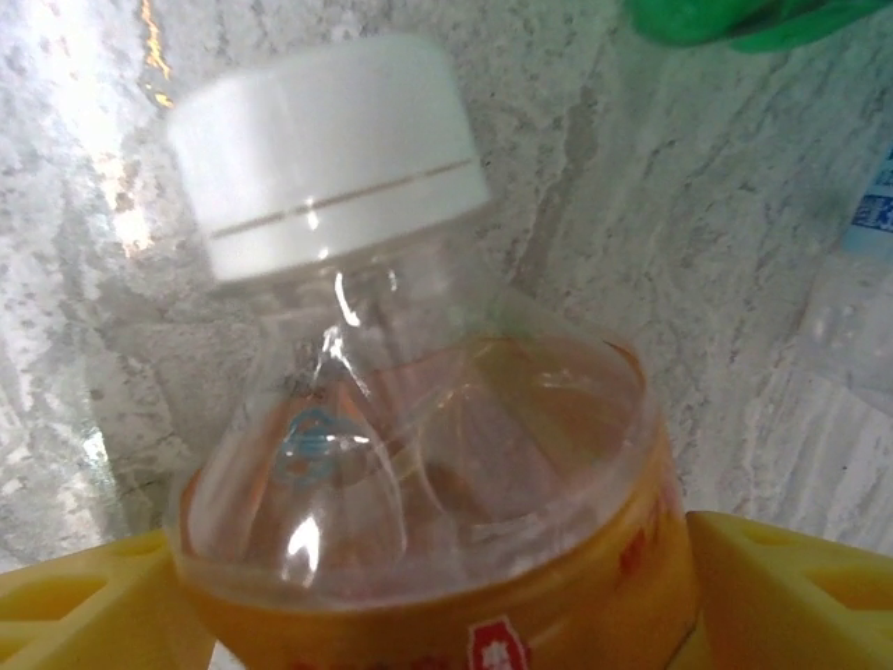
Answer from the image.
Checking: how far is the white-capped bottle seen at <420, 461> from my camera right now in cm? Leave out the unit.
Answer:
7.0
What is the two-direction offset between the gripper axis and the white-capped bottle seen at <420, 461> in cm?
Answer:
0.5 left, 2.7 up
